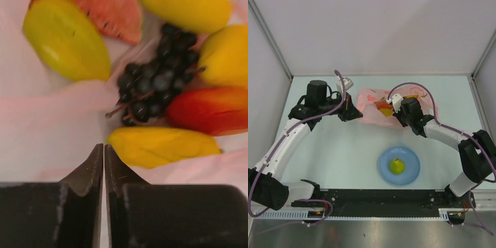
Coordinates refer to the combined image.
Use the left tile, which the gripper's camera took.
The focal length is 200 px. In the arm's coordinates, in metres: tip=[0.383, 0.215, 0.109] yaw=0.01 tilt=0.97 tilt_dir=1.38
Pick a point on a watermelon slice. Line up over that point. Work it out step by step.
Watermelon slice: pixel (111, 15)
Where the gripper would land: (84, 144)
Offset right in the image ≈ 0.026 m
Offset up in the image ≈ 0.144 m
Image right, in the arm's axes = (cos(yaw), sin(yaw)) = (cos(0.01), sin(0.01)) = (1.000, 0.010)
Image up, in the arm's axes = (-sin(yaw), cos(yaw)) = (-0.010, 1.000)
Move = offset right × image right + offset up × image up = 0.026 × (1.000, 0.010) + 0.144 × (-0.010, 1.000) = (0.025, 0.144) m
New position = tip + move = (0.383, 0.215) + (0.025, 0.144) = (0.408, 0.359) m
Length of the move = √(0.025² + 0.144²) = 0.146 m
Lined up already (within 0.02 m)? 0.146 ≥ 0.02, so no
